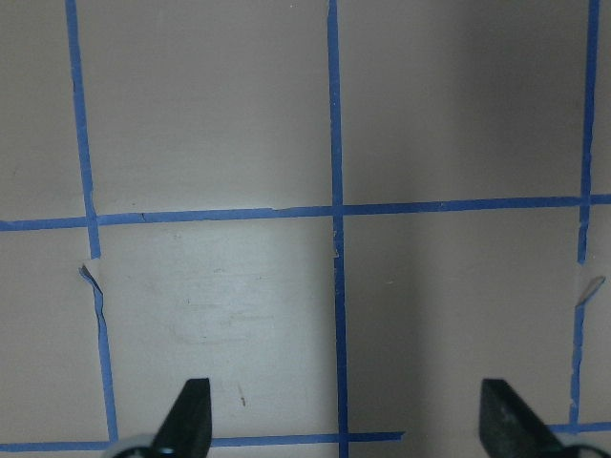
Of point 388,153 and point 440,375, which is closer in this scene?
point 388,153

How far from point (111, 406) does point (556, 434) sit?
0.47 metres

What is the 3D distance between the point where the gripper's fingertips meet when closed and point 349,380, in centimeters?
31.4

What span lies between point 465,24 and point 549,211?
19.6 cm

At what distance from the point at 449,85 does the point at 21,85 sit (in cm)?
40.3

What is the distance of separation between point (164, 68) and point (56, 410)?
367 millimetres

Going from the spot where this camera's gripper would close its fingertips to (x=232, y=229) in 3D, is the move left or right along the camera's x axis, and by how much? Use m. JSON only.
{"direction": "left", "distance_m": 0.087}

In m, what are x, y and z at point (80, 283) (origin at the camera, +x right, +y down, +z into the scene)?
(-0.227, 0.053, 0.442)

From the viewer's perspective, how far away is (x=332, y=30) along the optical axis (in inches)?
16.14

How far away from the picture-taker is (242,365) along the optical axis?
0.46 meters

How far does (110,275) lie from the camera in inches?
17.38

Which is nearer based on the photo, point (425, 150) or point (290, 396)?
point (425, 150)

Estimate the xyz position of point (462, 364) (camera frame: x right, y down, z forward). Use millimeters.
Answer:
(159, 138, 455)

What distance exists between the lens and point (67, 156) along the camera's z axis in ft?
1.40

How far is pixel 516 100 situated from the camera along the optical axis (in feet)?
1.37

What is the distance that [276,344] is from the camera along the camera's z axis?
17.78 inches

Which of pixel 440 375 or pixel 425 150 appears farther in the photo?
pixel 440 375

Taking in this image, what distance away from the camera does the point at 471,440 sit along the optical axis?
46.6 cm

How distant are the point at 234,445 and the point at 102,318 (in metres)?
0.19

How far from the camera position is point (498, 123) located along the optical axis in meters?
0.42

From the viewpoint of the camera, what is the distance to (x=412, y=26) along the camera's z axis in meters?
0.41

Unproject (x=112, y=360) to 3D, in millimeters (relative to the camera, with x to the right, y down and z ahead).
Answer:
(-201, 133, 453)

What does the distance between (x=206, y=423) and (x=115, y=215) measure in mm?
341

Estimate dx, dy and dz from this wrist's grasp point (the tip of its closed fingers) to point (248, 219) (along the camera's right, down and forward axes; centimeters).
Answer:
(-7.1, -6.8, 27.4)

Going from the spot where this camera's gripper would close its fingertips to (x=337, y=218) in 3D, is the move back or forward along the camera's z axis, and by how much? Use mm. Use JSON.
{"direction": "forward", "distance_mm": 274}
